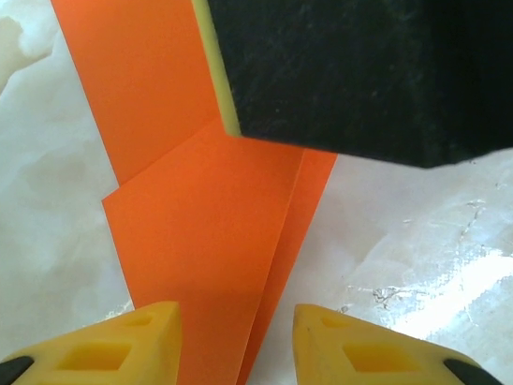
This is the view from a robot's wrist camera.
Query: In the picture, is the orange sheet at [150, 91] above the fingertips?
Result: Yes.
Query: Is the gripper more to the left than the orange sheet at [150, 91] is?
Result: No
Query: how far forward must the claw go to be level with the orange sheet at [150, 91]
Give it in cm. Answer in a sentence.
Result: Only counting the approach direction, the orange sheet at [150, 91] is forward of the fingertip plane by 6.6 centimeters.
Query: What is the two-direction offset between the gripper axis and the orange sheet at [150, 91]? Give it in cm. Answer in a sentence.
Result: In the gripper's frame, pointing the fingers straight at the orange sheet at [150, 91] calls for a shift of 3.2 centimeters to the left and 4.4 centimeters up.
